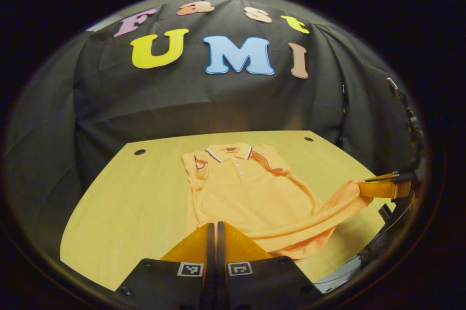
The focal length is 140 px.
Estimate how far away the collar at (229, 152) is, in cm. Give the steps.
Actual span ~ 16.0 cm
Edge pixels: (209, 154), (251, 151)
Span in pixels = sqrt((251 - 209)**2 + (154 - 151)**2) = 42 px
Distance from the camera = focal length * actual span / span in pixels = 140 * 16.0 / 42 = 53.3 cm
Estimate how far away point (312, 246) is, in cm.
16.3
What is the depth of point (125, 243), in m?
0.205
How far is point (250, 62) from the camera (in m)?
0.535
